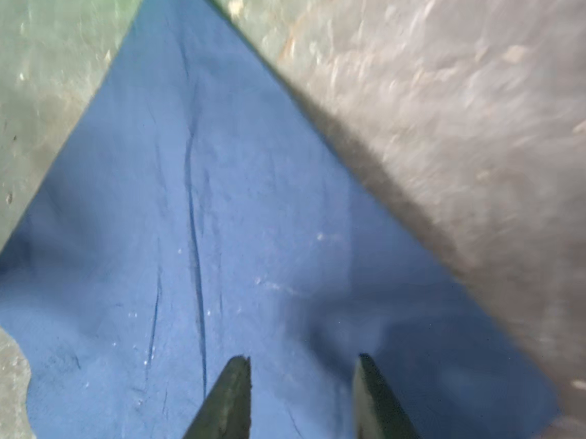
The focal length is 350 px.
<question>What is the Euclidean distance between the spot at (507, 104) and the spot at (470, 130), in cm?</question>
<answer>1.1 cm.</answer>
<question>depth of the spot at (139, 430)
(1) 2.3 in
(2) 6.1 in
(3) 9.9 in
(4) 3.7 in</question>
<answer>2</answer>
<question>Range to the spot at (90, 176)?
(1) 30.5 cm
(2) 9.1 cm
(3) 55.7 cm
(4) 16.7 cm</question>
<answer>4</answer>
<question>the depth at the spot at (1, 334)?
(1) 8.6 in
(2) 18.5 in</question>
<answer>1</answer>
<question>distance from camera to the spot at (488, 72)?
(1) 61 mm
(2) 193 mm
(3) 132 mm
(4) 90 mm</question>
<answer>4</answer>
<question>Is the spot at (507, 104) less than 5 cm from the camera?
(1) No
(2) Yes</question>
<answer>1</answer>
